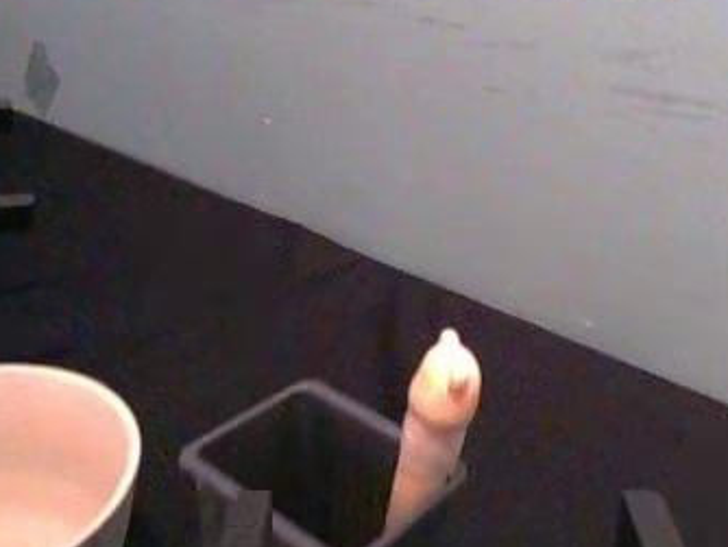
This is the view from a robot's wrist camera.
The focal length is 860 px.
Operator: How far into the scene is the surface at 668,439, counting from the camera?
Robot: 0.441m.
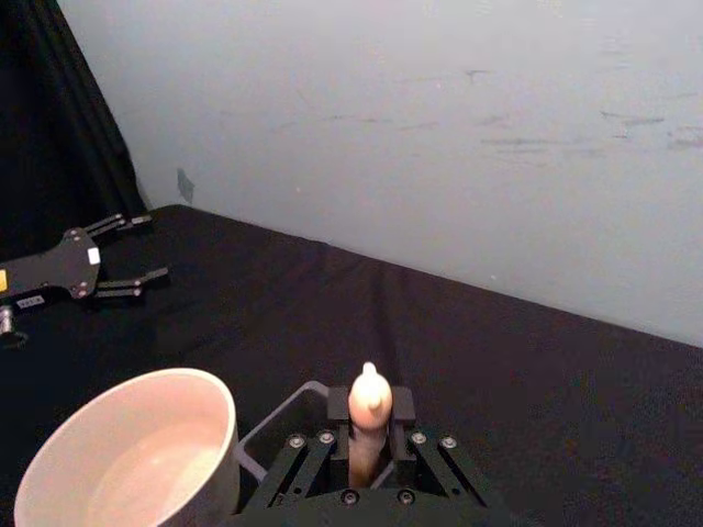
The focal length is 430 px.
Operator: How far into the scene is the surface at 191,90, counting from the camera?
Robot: 0.659m.
